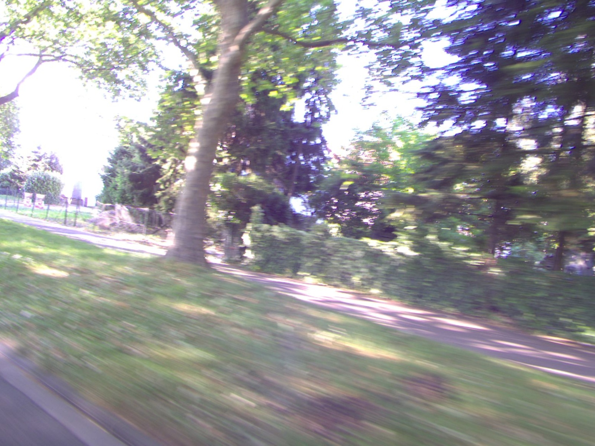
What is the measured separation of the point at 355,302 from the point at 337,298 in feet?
1.61

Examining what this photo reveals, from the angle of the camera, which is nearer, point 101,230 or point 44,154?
point 101,230

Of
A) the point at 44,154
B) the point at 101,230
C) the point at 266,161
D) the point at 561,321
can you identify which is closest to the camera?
the point at 561,321

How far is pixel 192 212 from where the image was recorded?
309 inches

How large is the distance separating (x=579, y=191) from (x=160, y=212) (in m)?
20.6

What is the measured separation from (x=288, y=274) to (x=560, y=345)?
301 inches

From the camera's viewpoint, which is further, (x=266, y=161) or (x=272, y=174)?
(x=272, y=174)

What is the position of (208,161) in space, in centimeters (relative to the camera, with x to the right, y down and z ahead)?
(-187, -125, 793)

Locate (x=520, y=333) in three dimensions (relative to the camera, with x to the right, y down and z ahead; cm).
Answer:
(513, 246, 813)

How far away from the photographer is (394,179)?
22388mm

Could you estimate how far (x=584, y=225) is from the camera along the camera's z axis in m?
6.10

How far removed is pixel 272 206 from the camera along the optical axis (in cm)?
1469

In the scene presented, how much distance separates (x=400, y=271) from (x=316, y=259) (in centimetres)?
279

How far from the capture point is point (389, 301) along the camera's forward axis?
1016 cm

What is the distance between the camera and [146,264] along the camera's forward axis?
7560mm

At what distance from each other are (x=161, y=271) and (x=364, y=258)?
613cm

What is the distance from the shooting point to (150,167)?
26133mm

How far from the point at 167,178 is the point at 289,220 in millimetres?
10525

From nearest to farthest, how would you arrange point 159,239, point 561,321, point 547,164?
1. point 547,164
2. point 561,321
3. point 159,239

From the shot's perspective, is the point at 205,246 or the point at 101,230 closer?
the point at 205,246

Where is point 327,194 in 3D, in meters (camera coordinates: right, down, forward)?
(1.62, -1.45, 19.64)

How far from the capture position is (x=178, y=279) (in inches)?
270

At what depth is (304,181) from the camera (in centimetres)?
2080
